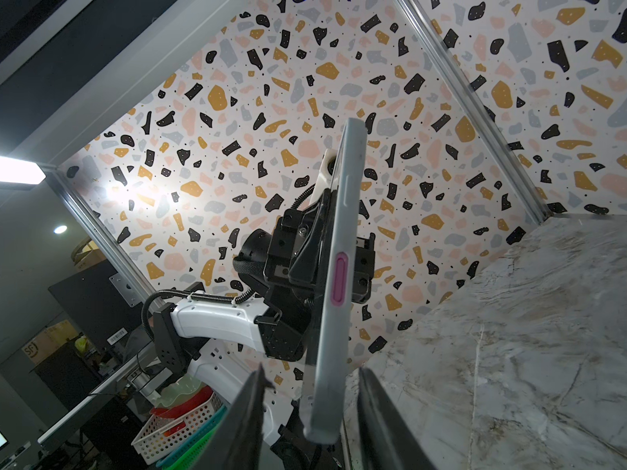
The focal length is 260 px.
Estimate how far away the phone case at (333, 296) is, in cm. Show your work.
True span ≈ 13.9 cm
Edge pixels: (318, 442), (352, 118)
Apparent span = √((352 − 318)² + (442 − 118)²) = 326 px
Distance from the camera = focal length × true span / apparent span = 260 × 13.9 / 326 = 11.1 cm
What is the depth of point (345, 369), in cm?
8.8
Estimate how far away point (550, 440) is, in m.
0.334
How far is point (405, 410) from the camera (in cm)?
51.3
